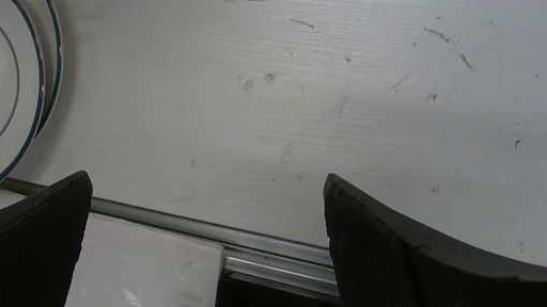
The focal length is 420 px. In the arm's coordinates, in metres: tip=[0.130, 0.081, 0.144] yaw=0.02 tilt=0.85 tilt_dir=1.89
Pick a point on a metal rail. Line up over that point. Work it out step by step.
Metal rail: at (202, 230)
Going straight down, the gripper lands at: (281, 144)
Error right in the image ≈ -0.056 m
Error up in the image ≈ -0.065 m
Image right, in the arm's axes = (cos(yaw), sin(yaw)) = (cos(0.02), sin(0.02)) = (1.000, 0.020)
Image up, in the arm's axes = (-sin(yaw), cos(yaw)) = (-0.020, 1.000)
Move = error right × image right + error up × image up = -0.056 × (1.000, 0.020) + (-0.065) × (-0.020, 1.000) = (-0.055, -0.066) m
Goal = tip + move = (0.130, 0.081) + (-0.055, -0.066) = (0.075, 0.015) m
Distance to move = √((-0.055)² + (-0.066)²) = 0.086 m
Lined up to begin with (within 0.02 m)? 0.086 ≥ 0.02, so no
